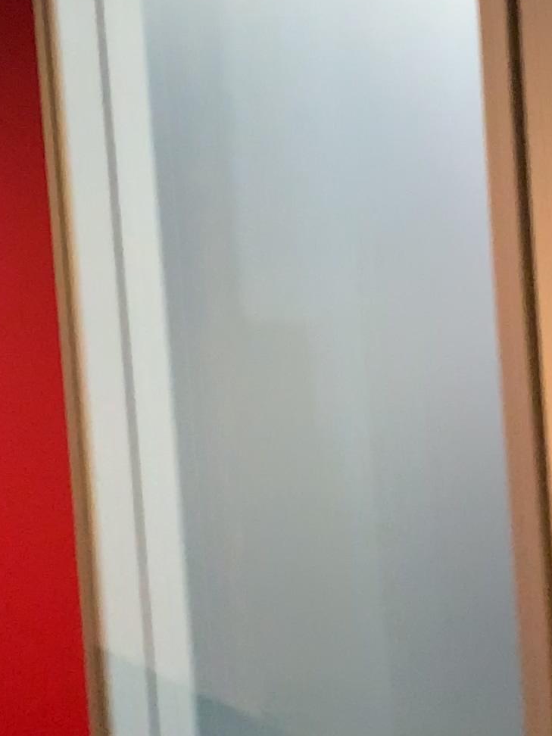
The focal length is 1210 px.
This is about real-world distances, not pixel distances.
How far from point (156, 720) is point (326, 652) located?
184mm

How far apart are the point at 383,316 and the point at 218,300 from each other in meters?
0.23

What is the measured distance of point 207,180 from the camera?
1032mm

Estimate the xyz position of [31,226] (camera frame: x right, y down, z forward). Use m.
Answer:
(-0.21, -0.12, 1.03)

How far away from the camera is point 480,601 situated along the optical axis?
74cm

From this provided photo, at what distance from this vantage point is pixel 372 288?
2.83 ft

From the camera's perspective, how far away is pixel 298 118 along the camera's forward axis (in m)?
0.91

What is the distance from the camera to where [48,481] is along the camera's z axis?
1.07m

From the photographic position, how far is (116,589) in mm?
1063

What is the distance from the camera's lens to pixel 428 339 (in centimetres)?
78

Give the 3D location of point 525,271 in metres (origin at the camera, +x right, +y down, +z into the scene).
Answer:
(0.14, -0.05, 0.66)

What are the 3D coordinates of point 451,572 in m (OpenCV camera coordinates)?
(0.11, 0.13, 0.81)

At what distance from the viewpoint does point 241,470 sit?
42.1 inches

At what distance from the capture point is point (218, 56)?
3.30ft
